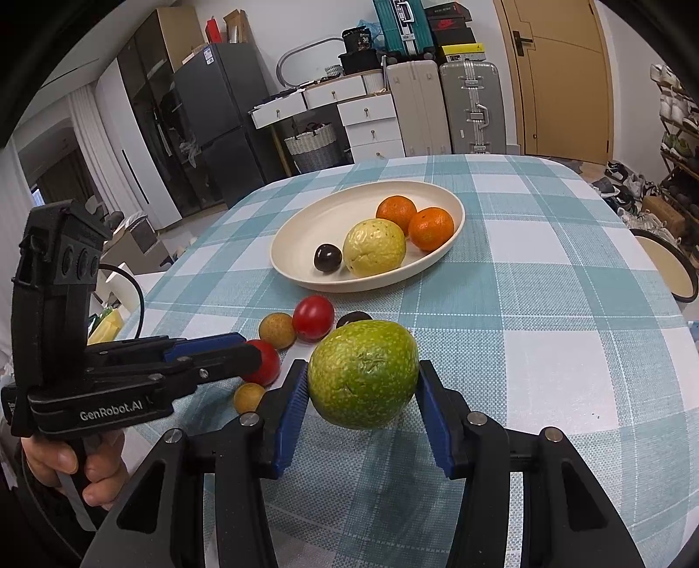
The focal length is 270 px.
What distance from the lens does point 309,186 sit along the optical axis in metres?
0.465

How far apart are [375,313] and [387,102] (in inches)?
62.89

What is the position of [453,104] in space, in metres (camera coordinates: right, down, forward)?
(0.520, -1.137, 1.155)

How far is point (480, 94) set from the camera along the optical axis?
3.428 ft

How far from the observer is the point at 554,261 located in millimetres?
189

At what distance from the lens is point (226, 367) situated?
13.5 centimetres

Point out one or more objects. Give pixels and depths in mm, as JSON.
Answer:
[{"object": "green-yellow citrus", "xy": [362, 373], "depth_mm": 96}]

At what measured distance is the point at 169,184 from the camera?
2081 millimetres

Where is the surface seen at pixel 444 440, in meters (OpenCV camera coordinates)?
(0.025, 0.042, 0.071)

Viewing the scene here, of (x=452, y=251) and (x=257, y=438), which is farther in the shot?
(x=452, y=251)

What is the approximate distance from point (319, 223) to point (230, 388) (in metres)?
0.217

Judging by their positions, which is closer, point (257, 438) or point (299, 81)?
point (257, 438)

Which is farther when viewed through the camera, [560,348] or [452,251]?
[452,251]

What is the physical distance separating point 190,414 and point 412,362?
0.181 m

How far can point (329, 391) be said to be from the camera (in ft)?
0.320

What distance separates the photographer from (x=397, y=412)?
10.3 cm

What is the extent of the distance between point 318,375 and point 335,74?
196.6 centimetres

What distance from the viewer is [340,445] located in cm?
13.5
